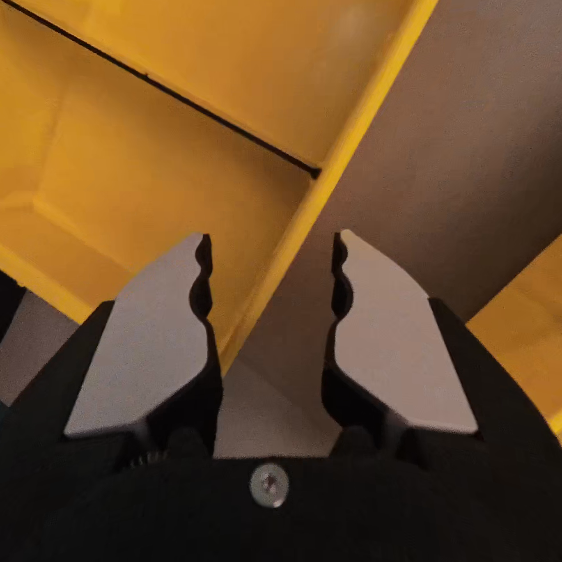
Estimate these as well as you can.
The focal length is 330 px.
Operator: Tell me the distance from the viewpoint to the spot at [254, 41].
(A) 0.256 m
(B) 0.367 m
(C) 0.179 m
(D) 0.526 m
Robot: (C) 0.179 m
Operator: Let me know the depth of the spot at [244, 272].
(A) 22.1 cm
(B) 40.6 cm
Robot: (A) 22.1 cm
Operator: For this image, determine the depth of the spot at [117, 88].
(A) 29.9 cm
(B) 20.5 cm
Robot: (B) 20.5 cm
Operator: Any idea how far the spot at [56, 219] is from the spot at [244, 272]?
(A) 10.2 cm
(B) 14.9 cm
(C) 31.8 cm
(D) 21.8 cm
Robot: (B) 14.9 cm
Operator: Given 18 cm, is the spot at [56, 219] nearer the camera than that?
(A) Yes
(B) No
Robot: (B) No
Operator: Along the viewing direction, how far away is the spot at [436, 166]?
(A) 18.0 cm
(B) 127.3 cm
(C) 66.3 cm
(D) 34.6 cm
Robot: (A) 18.0 cm
